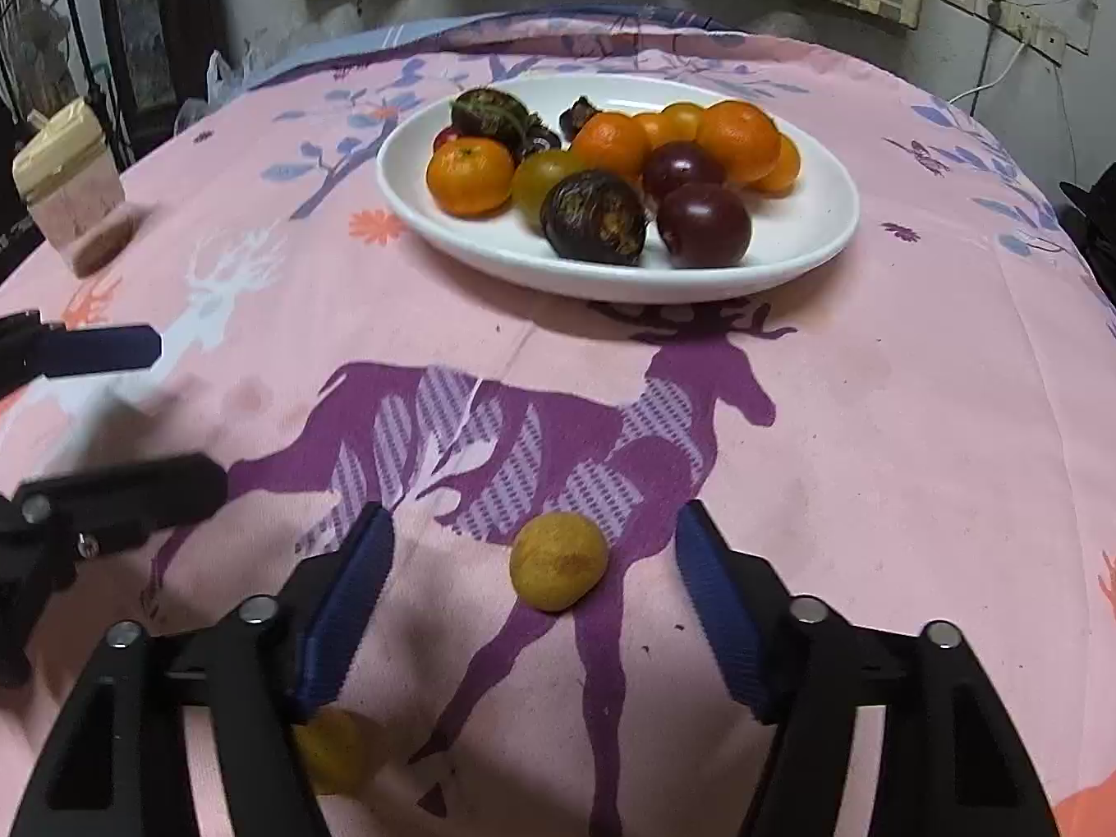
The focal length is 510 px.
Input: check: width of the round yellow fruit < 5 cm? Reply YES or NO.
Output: YES
